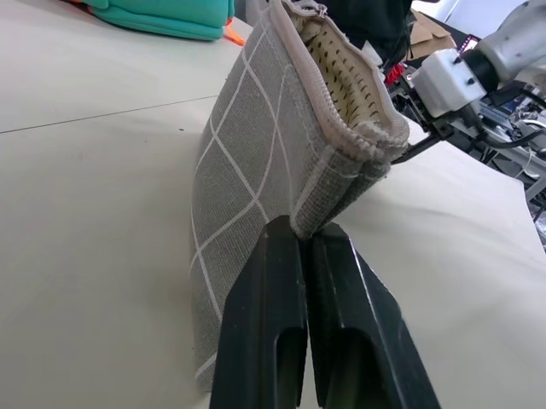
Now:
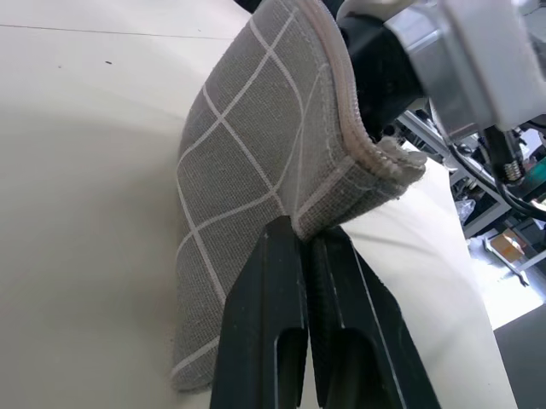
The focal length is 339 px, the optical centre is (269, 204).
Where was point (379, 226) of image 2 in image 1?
[449, 249]
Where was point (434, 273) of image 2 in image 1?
[519, 297]
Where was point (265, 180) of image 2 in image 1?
moved
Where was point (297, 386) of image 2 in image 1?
on the gripper
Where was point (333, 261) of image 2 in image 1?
on the gripper
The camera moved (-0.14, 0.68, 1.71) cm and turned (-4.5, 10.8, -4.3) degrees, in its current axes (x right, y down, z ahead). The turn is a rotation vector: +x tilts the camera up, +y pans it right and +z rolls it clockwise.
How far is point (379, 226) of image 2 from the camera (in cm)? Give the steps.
In image 1: (449, 249)
Lens distortion: small
Without the rotation = (449, 249) rotated by (4.5, -10.8, 4.3) degrees = (370, 230)
Parallax in x = 370 - 379 = -9 px, too small to triangulate
Depth ~ 34.3 cm
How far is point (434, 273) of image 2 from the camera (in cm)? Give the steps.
In image 1: (519, 297)
Lens distortion: too large to triangulate
Depth ~ 33.8 cm
